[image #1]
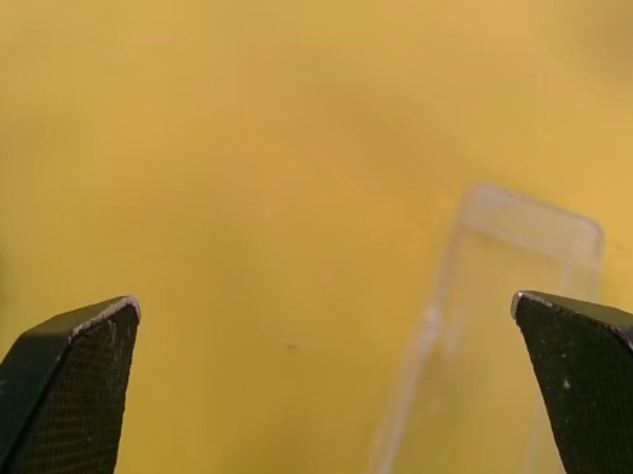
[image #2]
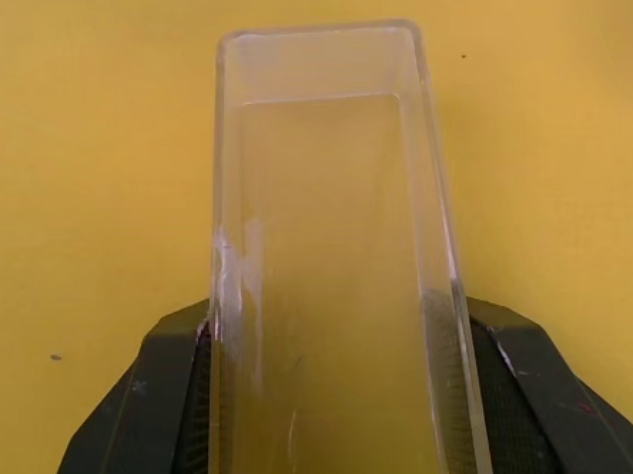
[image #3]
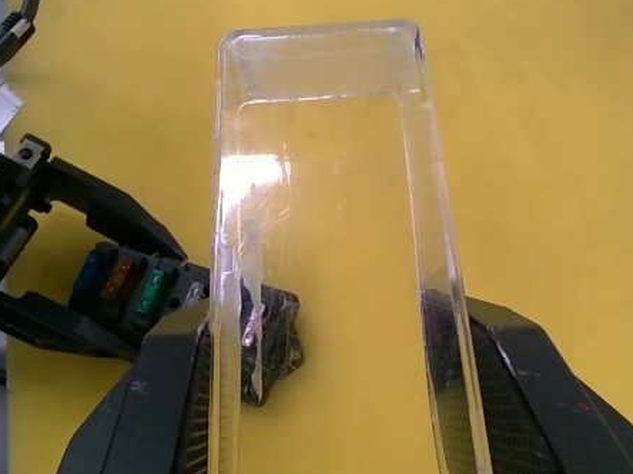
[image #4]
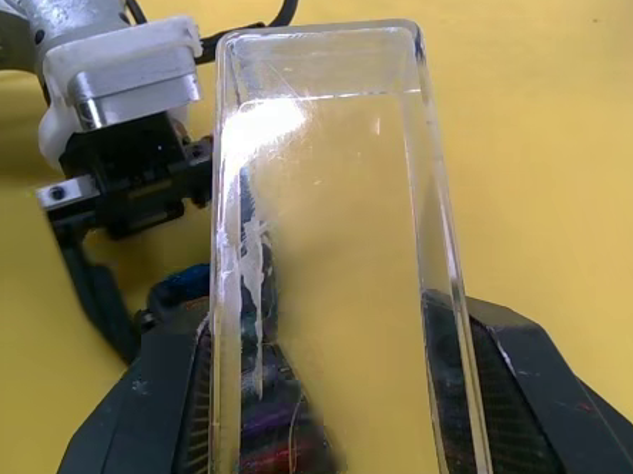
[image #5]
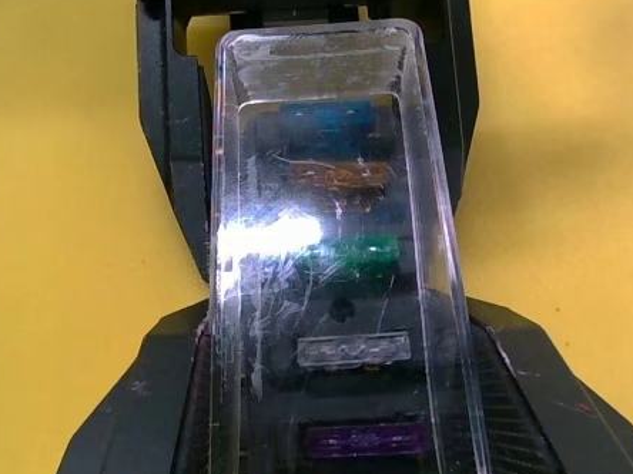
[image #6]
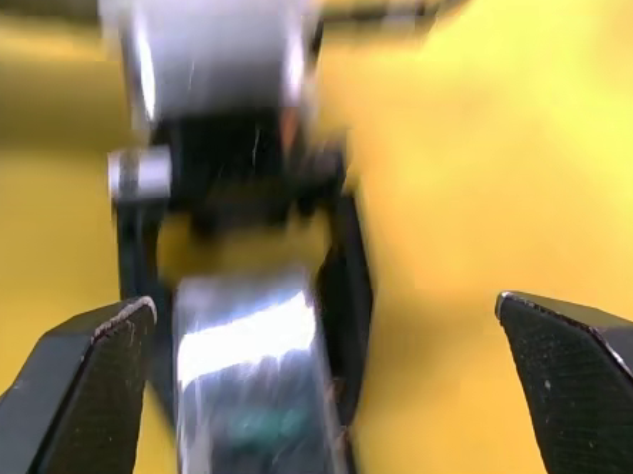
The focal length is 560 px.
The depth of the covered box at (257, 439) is 12.6 cm.
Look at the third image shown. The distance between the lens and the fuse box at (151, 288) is 22.0 cm.
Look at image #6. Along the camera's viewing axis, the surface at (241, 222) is 20.0 cm out.
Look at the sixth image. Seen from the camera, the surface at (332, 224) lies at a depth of 18.4 cm.
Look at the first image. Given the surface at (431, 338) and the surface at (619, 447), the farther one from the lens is the surface at (431, 338).
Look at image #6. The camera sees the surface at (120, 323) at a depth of 8.2 cm.
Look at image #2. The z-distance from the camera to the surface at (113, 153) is 11.5 cm.
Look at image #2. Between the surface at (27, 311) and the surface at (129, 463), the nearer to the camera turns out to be the surface at (129, 463).
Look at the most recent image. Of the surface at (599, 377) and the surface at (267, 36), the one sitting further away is the surface at (267, 36).
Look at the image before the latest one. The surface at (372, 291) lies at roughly 8.8 cm from the camera.
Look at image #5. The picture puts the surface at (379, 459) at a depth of 7.7 cm.
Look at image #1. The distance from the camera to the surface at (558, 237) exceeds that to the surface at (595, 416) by 8.9 cm.
